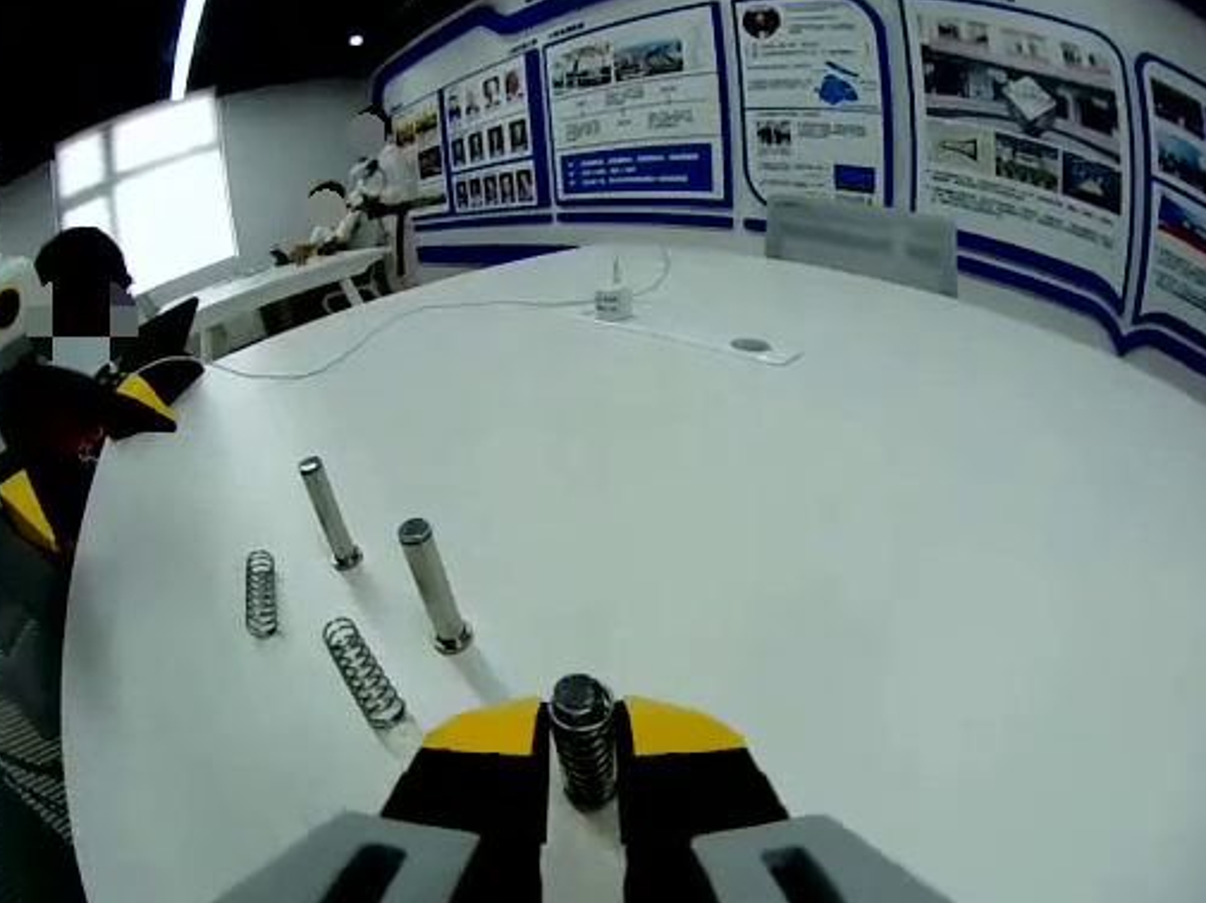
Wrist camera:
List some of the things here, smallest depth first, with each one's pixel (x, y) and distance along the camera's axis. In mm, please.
1. metal pin: [581, 708]; 108 mm
2. metal pin: [452, 631]; 182 mm
3. metal pin: [311, 471]; 200 mm
4. white plug: [614, 302]; 531 mm
5. white power strip: [655, 323]; 540 mm
6. gray chair: [915, 249]; 812 mm
7. white table: [242, 295]; 1663 mm

